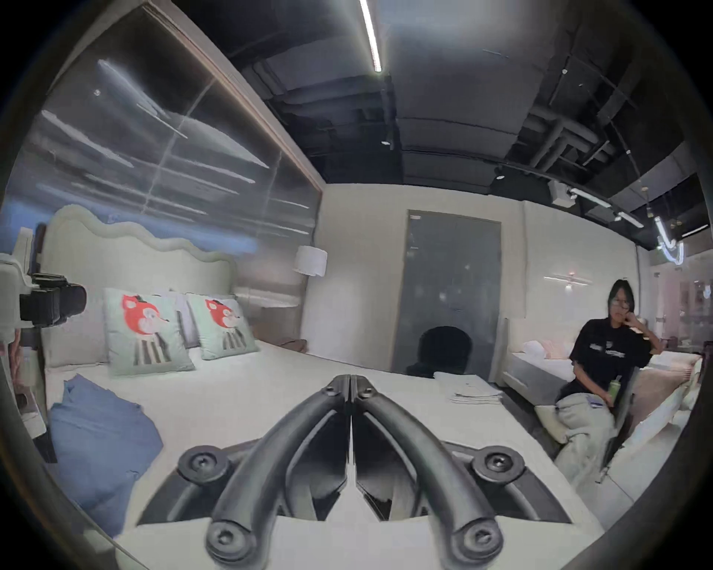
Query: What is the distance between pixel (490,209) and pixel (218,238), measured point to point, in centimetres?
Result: 347.9 centimetres
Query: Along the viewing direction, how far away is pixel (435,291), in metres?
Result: 2.759 metres
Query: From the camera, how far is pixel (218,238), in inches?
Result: 58.1 inches
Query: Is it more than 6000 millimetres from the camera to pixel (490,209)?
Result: No
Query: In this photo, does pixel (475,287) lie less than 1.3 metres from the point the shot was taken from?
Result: No
